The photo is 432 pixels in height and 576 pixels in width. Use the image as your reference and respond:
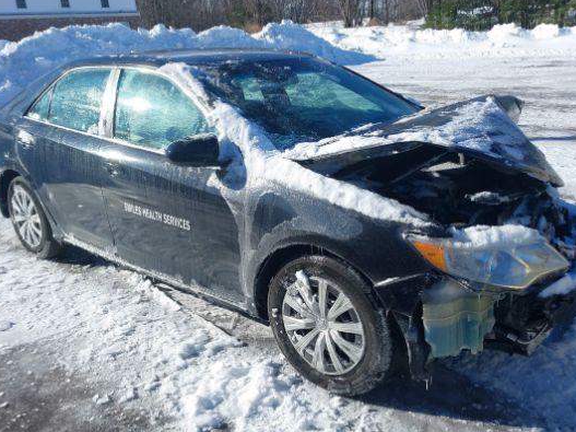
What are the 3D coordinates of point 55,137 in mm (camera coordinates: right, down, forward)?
(-1761, -595, 4160)

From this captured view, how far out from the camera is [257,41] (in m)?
22.8

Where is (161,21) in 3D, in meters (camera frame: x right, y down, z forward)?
(-11.45, -17.57, 49.87)

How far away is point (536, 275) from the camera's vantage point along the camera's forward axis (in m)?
2.33

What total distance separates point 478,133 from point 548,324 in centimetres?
99

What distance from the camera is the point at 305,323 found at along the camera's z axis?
2875 mm

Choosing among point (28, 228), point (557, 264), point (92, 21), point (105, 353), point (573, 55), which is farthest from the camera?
point (92, 21)

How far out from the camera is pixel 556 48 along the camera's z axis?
1854 centimetres

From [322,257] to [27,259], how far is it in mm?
3247

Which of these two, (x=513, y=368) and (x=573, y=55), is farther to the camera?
(x=573, y=55)

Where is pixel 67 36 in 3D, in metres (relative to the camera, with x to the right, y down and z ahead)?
(-7.05, -5.72, 17.61)

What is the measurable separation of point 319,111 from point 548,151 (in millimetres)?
4385

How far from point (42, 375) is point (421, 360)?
2.16 meters

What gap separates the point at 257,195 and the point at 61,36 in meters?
16.8

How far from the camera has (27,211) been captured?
4743mm

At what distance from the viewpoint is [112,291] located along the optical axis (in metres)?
4.14

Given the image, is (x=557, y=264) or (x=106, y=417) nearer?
(x=557, y=264)

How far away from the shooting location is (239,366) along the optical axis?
311 cm

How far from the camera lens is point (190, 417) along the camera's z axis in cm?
275

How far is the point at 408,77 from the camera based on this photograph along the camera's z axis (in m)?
14.9

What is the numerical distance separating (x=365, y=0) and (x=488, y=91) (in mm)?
36439

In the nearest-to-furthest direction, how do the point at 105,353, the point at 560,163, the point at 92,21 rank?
the point at 105,353 < the point at 560,163 < the point at 92,21
